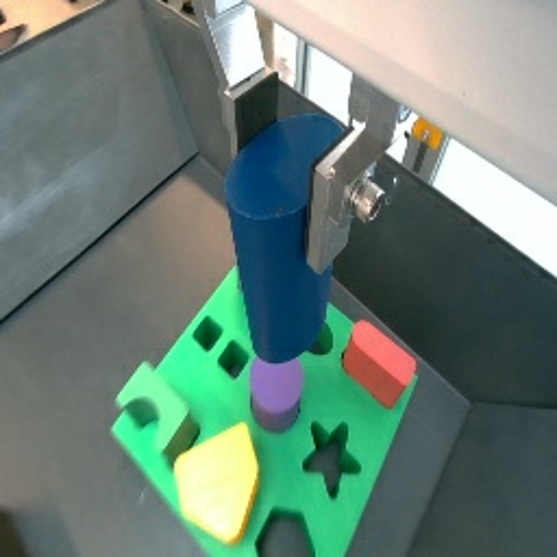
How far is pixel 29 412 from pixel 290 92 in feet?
1.404

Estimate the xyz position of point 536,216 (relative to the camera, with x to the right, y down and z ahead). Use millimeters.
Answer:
(269, -47, 342)

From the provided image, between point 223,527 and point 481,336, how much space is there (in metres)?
0.305

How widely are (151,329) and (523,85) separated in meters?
0.440

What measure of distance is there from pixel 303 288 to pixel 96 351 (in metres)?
0.368

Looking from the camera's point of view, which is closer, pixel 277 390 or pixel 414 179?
pixel 277 390

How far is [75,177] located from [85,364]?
206 millimetres

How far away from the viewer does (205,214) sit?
0.526 meters

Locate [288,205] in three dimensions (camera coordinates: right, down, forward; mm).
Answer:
(6, -20, 123)

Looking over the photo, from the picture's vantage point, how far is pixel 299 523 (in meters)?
0.340

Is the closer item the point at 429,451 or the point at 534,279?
the point at 534,279

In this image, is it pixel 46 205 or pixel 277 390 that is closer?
pixel 277 390

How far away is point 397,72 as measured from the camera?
7.1 centimetres

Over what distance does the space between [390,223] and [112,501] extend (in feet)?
1.260

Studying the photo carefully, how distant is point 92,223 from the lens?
0.496 metres

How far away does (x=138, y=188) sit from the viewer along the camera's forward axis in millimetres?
531

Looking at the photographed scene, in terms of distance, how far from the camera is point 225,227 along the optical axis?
51.6 centimetres

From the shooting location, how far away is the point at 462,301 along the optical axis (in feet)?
1.212

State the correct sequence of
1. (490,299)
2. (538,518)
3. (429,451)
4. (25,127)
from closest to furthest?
(538,518)
(490,299)
(429,451)
(25,127)

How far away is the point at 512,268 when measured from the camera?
0.321m

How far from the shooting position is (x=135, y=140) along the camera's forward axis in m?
0.530

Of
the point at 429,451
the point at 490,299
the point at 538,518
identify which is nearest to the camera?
the point at 538,518

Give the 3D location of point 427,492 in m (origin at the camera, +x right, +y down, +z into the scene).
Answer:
(0.168, 0.174, 0.364)
